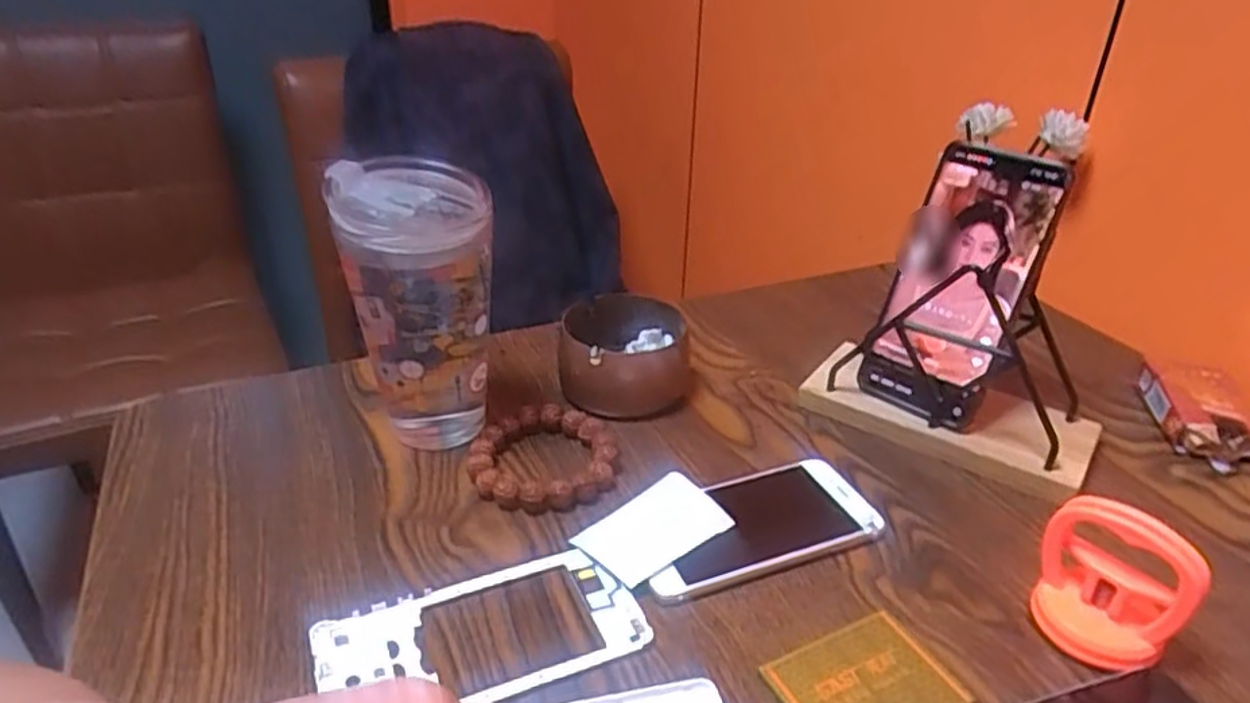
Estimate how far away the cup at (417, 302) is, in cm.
46.9
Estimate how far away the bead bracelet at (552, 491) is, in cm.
46.8
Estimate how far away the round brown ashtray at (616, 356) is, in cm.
54.5
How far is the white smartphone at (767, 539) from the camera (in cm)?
42.8
